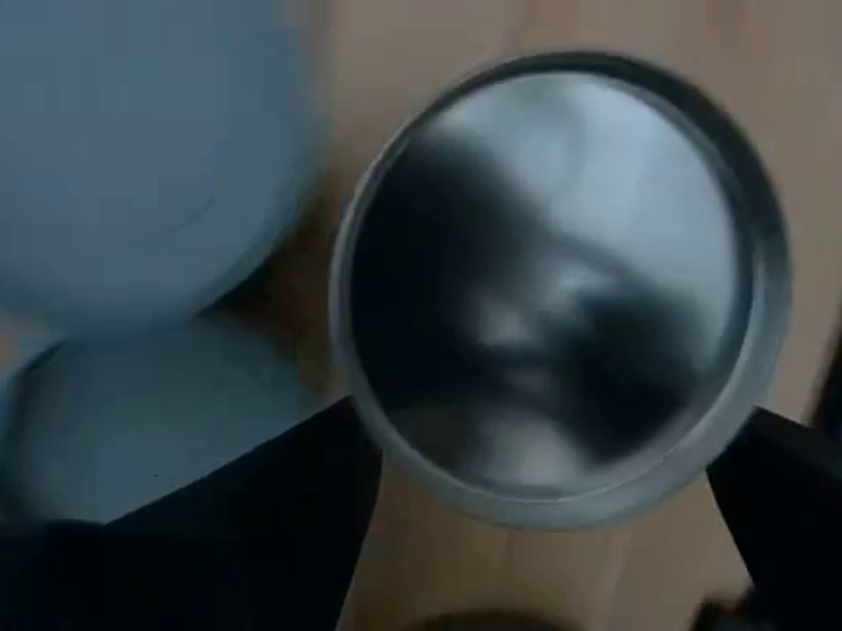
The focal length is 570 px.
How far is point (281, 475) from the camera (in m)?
0.069
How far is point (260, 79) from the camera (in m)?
0.082
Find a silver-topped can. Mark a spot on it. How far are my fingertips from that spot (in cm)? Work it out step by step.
Where the fingertips would meet: pixel (551, 420), depth ≈ 11.0 cm
Silver-topped can: pixel (558, 288), depth ≈ 7.8 cm
Ahead = object depth - fingertip depth = 7.8 - 11.0 = -3.2 cm
Right of the fingertips ≈ -0.2 cm
Down from the fingertips ≈ -2.4 cm
Distance = √(ahead² + right² + down²) = √((-3.2)² + (-0.2)² + (-2.4)²) = 4.0 cm
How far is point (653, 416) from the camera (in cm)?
7.9
